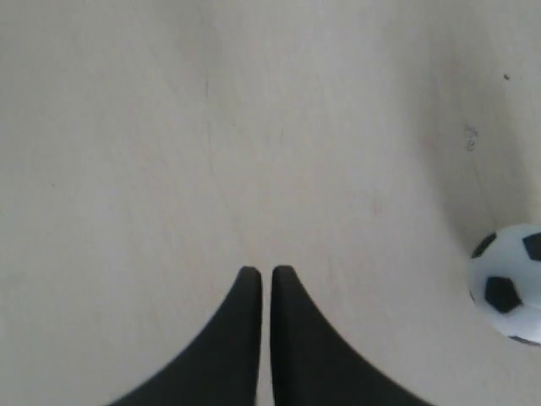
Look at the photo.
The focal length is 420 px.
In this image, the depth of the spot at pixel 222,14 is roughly 6 inches.
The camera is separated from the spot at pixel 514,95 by 6 inches.
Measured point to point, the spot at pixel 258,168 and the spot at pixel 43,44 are 4 inches apart.
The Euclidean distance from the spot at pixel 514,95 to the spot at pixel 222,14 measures 4 inches.
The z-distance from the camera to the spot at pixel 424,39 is 6 inches.
